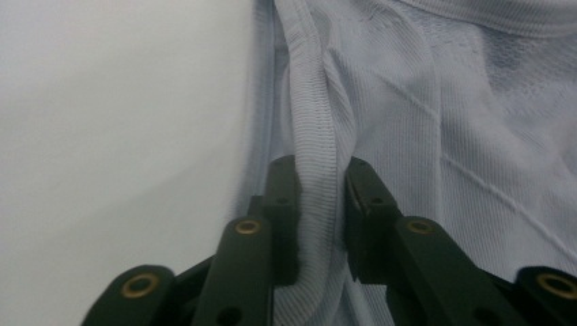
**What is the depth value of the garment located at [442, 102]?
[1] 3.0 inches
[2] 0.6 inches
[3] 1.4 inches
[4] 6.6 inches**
4

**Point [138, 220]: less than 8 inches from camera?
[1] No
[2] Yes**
2

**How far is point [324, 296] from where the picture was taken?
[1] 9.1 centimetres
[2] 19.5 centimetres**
1

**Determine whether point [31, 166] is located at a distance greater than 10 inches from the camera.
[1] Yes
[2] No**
2

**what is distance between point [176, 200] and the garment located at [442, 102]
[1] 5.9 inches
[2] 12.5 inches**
1

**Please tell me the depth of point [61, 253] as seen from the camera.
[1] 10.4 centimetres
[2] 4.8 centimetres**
1

